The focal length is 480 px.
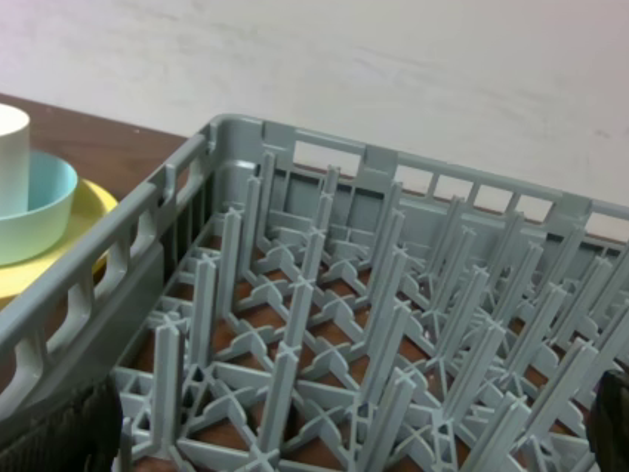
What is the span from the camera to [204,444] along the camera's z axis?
0.245 metres

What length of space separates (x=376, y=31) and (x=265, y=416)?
0.441 metres

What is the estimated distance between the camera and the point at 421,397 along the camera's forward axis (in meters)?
0.299

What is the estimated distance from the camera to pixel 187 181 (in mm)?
364

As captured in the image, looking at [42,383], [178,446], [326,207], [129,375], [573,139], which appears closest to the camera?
[42,383]

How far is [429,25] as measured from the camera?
1.714 ft

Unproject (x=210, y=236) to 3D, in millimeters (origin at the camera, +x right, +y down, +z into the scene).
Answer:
(-87, 0, 413)

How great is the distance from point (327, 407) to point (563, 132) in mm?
457

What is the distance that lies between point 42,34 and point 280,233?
0.407 metres

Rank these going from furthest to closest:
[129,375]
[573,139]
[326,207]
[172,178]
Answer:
[573,139] → [326,207] → [172,178] → [129,375]

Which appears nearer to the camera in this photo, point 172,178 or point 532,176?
point 172,178

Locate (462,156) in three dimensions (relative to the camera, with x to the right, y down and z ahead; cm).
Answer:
(18.5, -9.9, 58.6)

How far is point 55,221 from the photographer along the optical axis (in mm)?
354

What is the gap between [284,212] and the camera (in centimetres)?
45.1

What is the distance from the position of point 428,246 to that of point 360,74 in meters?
0.240

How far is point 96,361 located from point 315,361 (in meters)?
0.123

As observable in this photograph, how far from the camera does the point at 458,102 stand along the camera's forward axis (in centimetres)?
55.7

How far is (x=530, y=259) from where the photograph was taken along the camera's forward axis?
1.164ft

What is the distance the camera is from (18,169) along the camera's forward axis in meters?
0.349

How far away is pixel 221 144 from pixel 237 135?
0.018 meters

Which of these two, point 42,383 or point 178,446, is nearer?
point 42,383

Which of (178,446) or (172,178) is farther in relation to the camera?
(172,178)

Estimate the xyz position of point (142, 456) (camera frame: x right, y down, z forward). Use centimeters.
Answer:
(-8.5, 11.0, 24.3)
